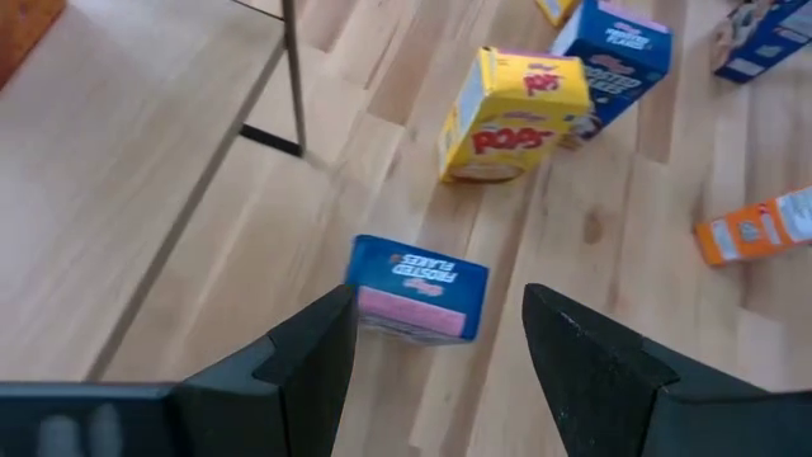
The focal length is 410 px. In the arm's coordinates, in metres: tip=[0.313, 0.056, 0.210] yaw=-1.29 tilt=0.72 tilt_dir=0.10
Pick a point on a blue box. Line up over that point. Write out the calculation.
Blue box: at (421, 287)
Spot straight below the gripper: (378, 356)
Offset right in the picture ≈ 0.011 m
Offset up in the picture ≈ 0.026 m
Picture right, in the arm's axes = (cos(yaw), sin(yaw)) = (cos(-1.29), sin(-1.29)) = (0.277, -0.961)
Picture up, in the arm's axes = (-sin(yaw), cos(yaw)) = (0.961, 0.277)
Move = offset right * picture right + offset up * picture up = 0.011 * (0.277, -0.961) + 0.026 * (0.961, 0.277) = (0.028, -0.003) m
Goal = tip + move = (0.313, 0.056) + (0.028, -0.003) = (0.341, 0.053) m
Length of the move = sqrt(0.028^2 + (-0.003)^2) = 0.028 m
Lined up to begin with (within 0.02 m)? 0.028 >= 0.02, so no
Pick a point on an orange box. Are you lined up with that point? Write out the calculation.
Orange box: at (768, 227)
Spot straight below the gripper: (378, 356)
Offset right in the picture ≈ 0.312 m
Offset up in the picture ≈ 0.099 m
Picture right, in the arm's axes = (cos(yaw), sin(yaw)) = (cos(-1.29), sin(-1.29)) = (0.277, -0.961)
Picture up, in the arm's axes = (-sin(yaw), cos(yaw)) = (0.961, 0.277)
Move = offset right * picture right + offset up * picture up = 0.312 * (0.277, -0.961) + 0.099 * (0.961, 0.277) = (0.182, -0.272) m
Goal = tip + move = (0.313, 0.056) + (0.182, -0.272) = (0.495, -0.216) m
Length of the move = sqrt(0.182^2 + (-0.272)^2) = 0.327 m
Lined up (within 0.02 m)? 0.327 >= 0.02, so no
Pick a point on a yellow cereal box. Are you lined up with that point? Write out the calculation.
Yellow cereal box: at (523, 99)
Spot straight below the gripper: (378, 356)
Offset right in the picture ≈ 0.079 m
Offset up in the picture ≈ 0.150 m
Picture right, in the arm's axes = (cos(yaw), sin(yaw)) = (cos(-1.29), sin(-1.29)) = (0.277, -0.961)
Picture up, in the arm's axes = (-sin(yaw), cos(yaw)) = (0.961, 0.277)
Move = offset right * picture right + offset up * picture up = 0.079 * (0.277, -0.961) + 0.150 * (0.961, 0.277) = (0.166, -0.034) m
Goal = tip + move = (0.313, 0.056) + (0.166, -0.034) = (0.479, 0.022) m
Length of the move = sqrt(0.166^2 + (-0.034)^2) = 0.169 m
Lined up (within 0.02 m)? 0.169 >= 0.02, so no
